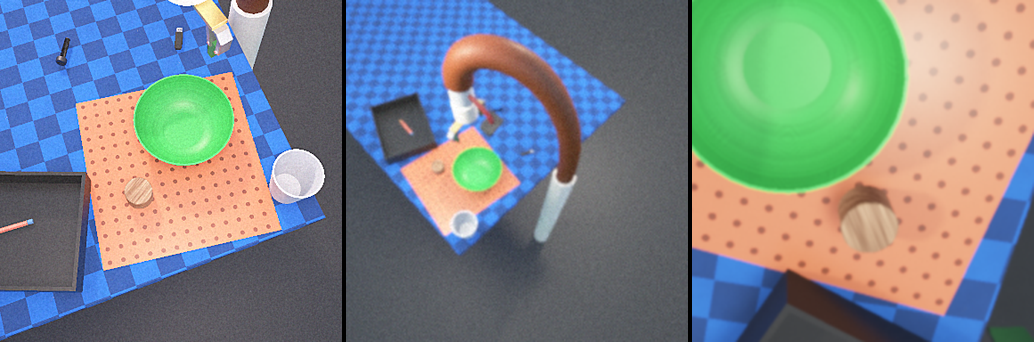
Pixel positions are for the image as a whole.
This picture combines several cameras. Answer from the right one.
Seen from the camera, the bowl at (785, 73) lies at a depth of 41.4 centimeters.
The distance between the lens and the cylinder at (867, 219) is 44.8 centimeters.
The cylinder at (867, 219) lies at a distance from the bowl at (785, 73) of about 14.8 centimeters.
Seen from the camera, the surface at (895, 83) lies at a depth of 39.1 centimeters.
The distance between the camera and the surface at (775, 117) comes out to 42.8 centimeters.
